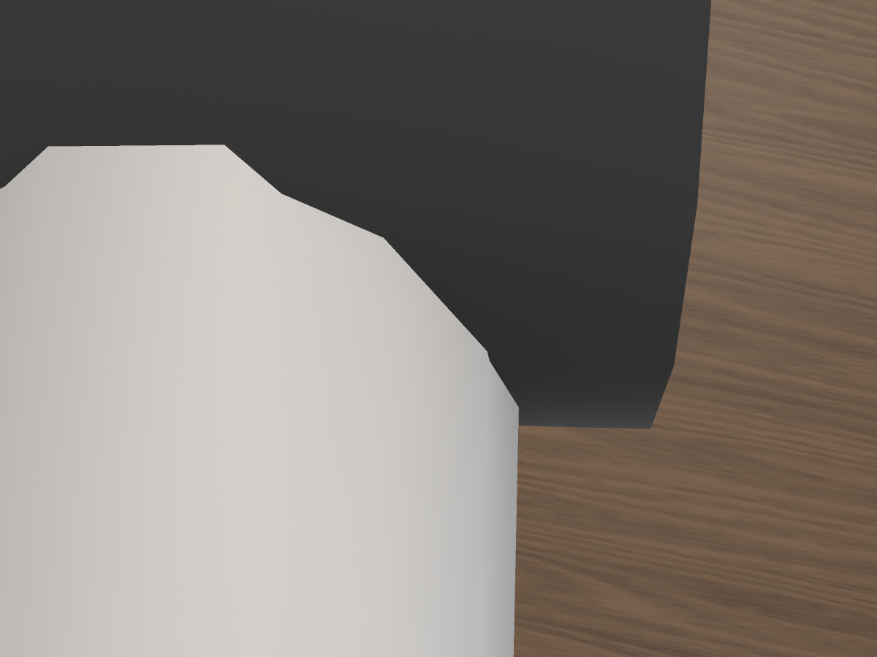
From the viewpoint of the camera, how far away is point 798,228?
137.2 centimetres

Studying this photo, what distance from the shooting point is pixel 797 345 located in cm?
135.9

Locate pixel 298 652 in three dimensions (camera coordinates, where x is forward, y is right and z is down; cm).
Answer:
(19.4, -1.4, 3.3)

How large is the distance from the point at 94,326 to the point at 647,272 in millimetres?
60

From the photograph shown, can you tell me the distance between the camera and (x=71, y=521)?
0.193m

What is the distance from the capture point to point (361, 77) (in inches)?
7.88

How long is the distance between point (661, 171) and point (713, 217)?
118.4 centimetres

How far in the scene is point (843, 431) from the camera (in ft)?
4.432

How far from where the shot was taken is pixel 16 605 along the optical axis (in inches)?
7.51

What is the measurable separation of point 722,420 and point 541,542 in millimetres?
153

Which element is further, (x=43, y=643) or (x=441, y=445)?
(x=441, y=445)

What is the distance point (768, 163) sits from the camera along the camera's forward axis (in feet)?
4.522

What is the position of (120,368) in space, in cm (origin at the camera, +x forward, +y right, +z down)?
(19.7, -3.2, 0.4)

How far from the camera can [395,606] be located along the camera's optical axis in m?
0.201

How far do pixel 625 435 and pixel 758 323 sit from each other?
0.125 meters

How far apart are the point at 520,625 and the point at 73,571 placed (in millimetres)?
1157

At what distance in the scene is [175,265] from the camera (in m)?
0.199

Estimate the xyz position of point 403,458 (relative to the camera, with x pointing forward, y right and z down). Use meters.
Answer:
(0.206, -0.004, 0.014)

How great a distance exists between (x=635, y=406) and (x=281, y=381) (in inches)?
2.12
